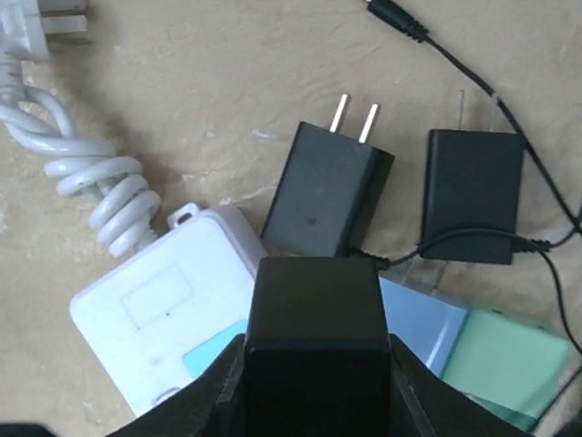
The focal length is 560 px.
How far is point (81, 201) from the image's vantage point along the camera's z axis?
25.9cm

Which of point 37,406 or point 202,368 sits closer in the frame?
point 202,368

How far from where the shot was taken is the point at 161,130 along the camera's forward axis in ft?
0.817

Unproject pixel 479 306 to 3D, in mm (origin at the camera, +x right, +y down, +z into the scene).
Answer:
(74, 34, 213)

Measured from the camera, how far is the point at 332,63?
0.764ft

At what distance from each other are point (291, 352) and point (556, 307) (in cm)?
15.6

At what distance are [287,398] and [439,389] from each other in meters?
0.032

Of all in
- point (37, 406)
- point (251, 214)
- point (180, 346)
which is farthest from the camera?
point (37, 406)

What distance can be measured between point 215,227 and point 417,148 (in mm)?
88

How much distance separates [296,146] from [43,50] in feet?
0.356

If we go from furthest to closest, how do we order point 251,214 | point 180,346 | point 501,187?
point 251,214
point 180,346
point 501,187

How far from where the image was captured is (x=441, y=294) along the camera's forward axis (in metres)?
0.213

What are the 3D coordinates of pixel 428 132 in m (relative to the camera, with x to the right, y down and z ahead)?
(0.056, -0.035, 0.228)

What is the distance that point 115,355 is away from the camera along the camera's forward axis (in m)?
0.228

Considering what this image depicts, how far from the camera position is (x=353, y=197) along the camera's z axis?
20.8 centimetres

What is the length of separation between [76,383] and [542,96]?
243mm

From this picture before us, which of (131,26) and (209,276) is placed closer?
(209,276)

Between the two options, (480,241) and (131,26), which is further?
(131,26)

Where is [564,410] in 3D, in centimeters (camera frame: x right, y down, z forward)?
(11.6, 8.1, 22.6)

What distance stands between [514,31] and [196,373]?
185mm

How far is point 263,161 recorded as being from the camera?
24.2 cm

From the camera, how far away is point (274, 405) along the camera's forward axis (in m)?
0.115

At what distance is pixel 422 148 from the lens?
228 millimetres
